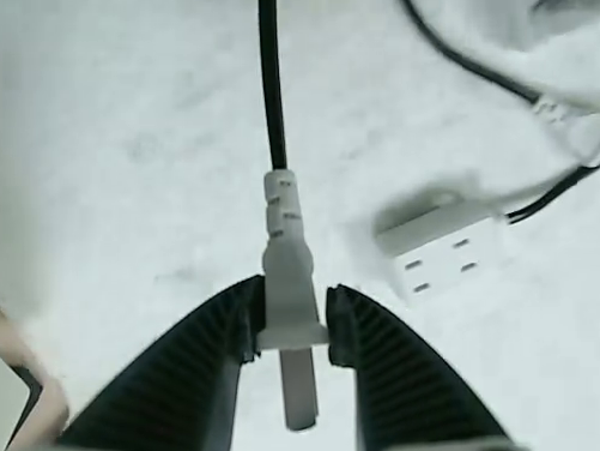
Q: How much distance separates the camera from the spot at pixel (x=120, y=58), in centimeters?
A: 19.5 cm
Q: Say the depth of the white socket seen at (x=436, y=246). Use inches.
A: 8.6 in
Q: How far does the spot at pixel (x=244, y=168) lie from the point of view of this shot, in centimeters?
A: 21.6 cm
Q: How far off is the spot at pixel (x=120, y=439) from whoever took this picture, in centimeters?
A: 8.4 cm
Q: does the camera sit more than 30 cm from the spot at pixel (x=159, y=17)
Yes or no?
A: No
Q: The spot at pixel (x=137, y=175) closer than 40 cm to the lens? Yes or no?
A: Yes
